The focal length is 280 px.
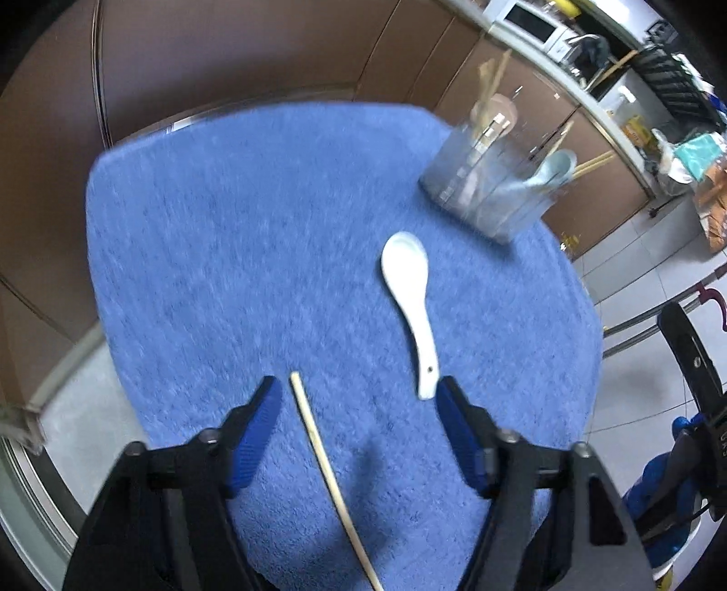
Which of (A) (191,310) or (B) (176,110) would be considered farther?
(B) (176,110)

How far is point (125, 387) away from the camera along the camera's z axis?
0.420ft

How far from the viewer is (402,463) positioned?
0.17 metres

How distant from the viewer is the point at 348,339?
200 mm

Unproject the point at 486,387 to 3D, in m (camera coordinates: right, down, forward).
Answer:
(0.116, 0.074, 0.229)

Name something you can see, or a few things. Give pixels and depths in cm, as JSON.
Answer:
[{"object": "blue towel", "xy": [227, 237], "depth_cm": 19.8}, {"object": "white spoon", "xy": [410, 304], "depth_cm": 22.2}, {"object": "single chopstick", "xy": [329, 478], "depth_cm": 15.1}]

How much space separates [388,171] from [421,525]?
364mm

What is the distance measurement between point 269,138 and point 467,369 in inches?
12.57

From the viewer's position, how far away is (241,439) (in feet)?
0.24

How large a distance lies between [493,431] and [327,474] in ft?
0.39

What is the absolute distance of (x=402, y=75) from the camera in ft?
1.99

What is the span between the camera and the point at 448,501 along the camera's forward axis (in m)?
0.17

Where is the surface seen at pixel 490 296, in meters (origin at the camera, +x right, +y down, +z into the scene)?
(0.144, -0.010, 0.282)

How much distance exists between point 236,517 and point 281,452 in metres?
0.06

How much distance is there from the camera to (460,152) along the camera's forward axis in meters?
0.26

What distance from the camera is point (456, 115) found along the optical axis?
0.92 metres

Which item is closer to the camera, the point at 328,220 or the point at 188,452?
the point at 188,452

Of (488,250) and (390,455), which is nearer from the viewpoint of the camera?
(390,455)
